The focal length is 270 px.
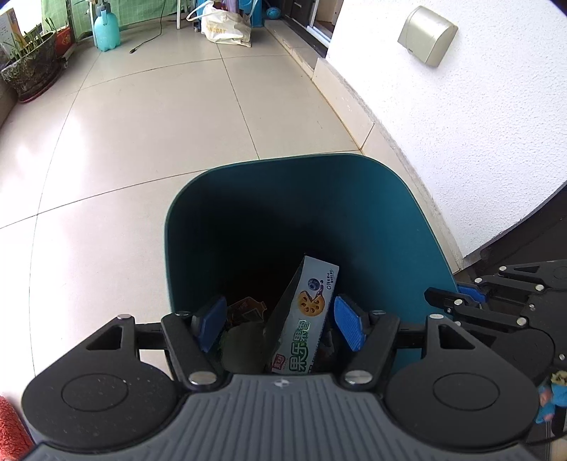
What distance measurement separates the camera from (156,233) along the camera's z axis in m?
0.481

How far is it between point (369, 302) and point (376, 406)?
0.292 meters

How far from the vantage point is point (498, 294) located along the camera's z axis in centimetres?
15.6

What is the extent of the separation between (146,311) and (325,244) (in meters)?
0.326

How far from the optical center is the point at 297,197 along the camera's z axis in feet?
0.886

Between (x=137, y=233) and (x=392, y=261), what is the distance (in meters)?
0.458

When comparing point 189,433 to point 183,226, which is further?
point 183,226

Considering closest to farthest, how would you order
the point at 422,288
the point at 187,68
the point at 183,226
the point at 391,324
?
the point at 391,324, the point at 183,226, the point at 422,288, the point at 187,68

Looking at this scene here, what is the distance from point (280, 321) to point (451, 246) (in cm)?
36.8

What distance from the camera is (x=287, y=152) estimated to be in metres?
0.627

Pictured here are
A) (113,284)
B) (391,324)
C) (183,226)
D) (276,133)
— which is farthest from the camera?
(276,133)

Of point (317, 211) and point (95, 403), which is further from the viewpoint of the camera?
point (317, 211)

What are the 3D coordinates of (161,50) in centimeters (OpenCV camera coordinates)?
(-52.9, -80.6, 85.3)

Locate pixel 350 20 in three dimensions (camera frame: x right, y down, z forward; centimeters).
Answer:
(19.0, -60.3, 54.2)

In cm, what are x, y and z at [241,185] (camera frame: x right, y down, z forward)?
(-3.7, -4.3, 22.9)

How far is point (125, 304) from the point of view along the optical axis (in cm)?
40.9

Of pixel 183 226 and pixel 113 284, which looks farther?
pixel 113 284

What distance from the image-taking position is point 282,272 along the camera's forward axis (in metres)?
0.395

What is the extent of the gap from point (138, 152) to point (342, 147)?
0.529 metres

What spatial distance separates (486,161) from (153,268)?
0.627 metres

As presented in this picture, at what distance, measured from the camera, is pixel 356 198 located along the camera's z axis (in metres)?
0.276

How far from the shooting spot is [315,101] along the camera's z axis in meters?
0.756

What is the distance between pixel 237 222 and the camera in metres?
0.271
